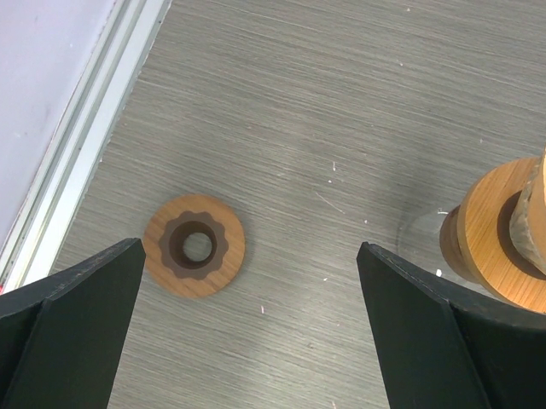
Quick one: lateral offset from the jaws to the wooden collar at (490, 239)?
right by 15.2 centimetres
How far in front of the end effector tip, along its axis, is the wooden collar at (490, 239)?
5.1 centimetres
